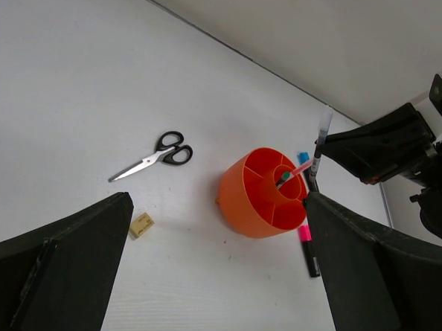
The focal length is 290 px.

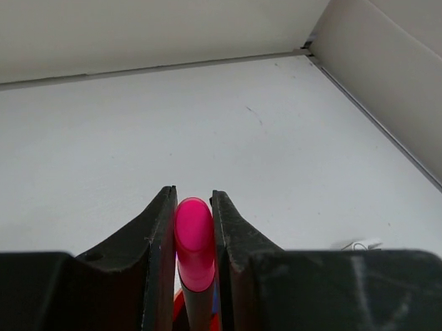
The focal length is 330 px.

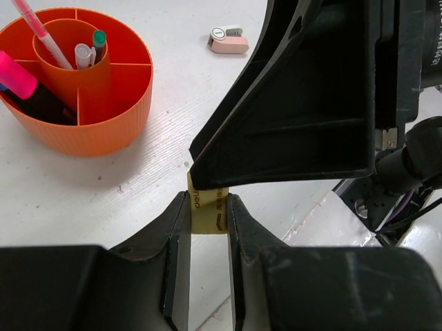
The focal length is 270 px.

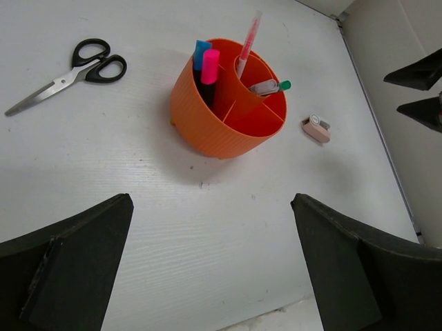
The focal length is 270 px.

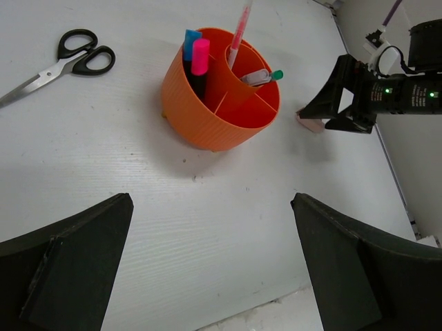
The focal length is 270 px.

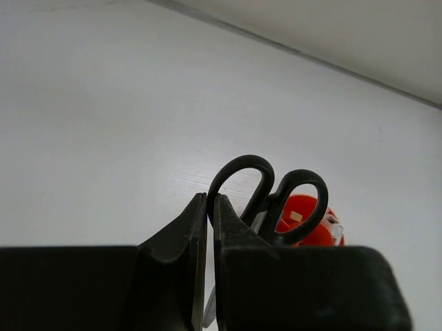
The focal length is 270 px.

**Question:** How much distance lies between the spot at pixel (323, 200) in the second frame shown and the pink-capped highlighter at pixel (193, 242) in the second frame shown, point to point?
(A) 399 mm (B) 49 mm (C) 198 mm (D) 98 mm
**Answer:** (A) 399 mm

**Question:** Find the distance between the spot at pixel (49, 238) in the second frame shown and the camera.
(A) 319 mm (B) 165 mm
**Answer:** (A) 319 mm

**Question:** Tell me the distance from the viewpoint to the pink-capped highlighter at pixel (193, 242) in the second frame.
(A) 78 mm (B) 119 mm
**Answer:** (B) 119 mm

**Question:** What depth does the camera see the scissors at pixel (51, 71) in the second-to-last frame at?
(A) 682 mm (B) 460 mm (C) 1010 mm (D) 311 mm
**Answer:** (D) 311 mm

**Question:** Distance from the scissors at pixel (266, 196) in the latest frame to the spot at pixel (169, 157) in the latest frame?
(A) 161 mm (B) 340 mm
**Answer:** (B) 340 mm

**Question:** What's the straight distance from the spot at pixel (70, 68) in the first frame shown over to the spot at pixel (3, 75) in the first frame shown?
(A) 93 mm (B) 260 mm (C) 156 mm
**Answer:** (A) 93 mm

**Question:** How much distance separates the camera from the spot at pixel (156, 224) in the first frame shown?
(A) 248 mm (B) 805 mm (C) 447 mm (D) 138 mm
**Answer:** (C) 447 mm

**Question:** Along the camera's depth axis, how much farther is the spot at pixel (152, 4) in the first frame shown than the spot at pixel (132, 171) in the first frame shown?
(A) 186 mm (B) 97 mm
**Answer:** (A) 186 mm

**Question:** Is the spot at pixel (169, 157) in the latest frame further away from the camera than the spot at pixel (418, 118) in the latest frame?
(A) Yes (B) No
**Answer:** (B) No

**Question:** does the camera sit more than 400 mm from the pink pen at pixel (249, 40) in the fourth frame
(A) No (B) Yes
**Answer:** (A) No

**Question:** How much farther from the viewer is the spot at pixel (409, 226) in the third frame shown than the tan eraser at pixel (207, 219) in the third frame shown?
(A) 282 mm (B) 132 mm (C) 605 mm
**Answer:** (A) 282 mm

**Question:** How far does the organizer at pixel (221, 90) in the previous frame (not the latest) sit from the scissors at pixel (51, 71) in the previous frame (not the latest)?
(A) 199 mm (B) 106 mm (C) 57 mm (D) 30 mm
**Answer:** (A) 199 mm

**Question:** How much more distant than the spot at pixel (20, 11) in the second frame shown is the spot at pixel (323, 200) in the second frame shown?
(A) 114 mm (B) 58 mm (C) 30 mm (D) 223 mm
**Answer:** (A) 114 mm

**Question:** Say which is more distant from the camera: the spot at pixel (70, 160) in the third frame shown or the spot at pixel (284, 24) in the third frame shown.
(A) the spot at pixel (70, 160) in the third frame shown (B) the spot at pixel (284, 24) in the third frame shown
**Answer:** (A) the spot at pixel (70, 160) in the third frame shown

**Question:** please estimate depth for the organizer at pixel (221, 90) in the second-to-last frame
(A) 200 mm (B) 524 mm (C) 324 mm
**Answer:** (C) 324 mm

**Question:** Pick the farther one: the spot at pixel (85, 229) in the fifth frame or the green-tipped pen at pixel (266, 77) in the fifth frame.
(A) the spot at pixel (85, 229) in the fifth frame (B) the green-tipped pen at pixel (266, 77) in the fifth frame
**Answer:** (B) the green-tipped pen at pixel (266, 77) in the fifth frame

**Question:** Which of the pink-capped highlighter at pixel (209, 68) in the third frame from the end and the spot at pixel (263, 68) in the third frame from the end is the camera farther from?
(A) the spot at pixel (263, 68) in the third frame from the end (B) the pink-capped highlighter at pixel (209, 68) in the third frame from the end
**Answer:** (A) the spot at pixel (263, 68) in the third frame from the end

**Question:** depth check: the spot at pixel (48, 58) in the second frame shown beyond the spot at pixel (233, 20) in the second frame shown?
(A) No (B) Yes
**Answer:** (A) No

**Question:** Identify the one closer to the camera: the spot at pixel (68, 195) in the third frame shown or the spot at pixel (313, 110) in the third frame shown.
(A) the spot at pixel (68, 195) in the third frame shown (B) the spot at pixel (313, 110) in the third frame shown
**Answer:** (B) the spot at pixel (313, 110) in the third frame shown

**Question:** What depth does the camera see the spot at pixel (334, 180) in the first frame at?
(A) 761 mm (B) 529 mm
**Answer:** (A) 761 mm

